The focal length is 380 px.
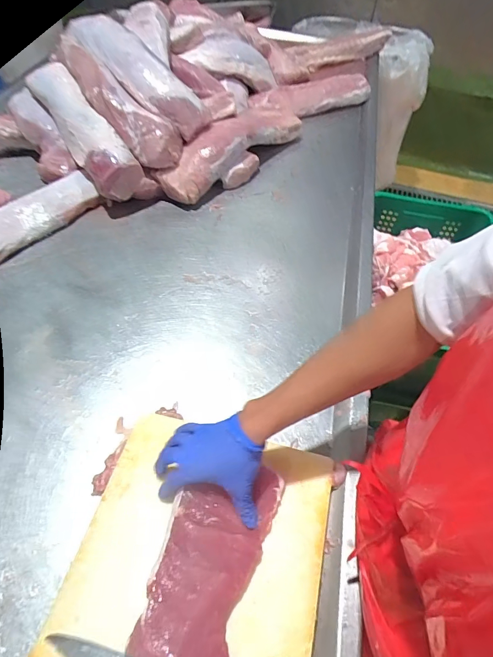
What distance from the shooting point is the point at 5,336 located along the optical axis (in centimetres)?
71.0

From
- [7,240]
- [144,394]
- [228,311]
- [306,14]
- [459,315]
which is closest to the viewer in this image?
[459,315]

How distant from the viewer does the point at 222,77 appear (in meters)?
1.16

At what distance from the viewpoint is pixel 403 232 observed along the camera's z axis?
1.18 metres

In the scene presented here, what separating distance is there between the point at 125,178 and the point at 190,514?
0.72 meters

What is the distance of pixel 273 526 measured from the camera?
1.655 ft

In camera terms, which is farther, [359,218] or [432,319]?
[359,218]

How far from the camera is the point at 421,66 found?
191.4 centimetres

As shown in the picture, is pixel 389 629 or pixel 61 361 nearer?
pixel 389 629

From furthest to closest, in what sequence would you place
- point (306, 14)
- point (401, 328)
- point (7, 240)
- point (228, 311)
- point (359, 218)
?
point (306, 14) > point (359, 218) > point (7, 240) > point (228, 311) > point (401, 328)

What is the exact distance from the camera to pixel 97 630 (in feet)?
1.45

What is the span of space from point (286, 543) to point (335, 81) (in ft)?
5.03

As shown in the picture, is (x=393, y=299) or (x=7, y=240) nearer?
(x=393, y=299)

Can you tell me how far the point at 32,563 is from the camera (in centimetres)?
50.2

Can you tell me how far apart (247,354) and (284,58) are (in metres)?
1.32

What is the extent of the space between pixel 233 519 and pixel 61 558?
0.782ft

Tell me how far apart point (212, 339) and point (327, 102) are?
3.509 feet

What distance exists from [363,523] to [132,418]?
376 mm

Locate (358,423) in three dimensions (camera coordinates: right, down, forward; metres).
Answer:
(0.174, 0.147, 0.594)

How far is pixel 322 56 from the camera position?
161.6 cm

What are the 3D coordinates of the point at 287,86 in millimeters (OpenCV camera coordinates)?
(141, -832, 1316)

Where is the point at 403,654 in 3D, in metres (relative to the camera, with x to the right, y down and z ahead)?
(0.144, 0.299, 0.351)

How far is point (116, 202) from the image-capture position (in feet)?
3.05
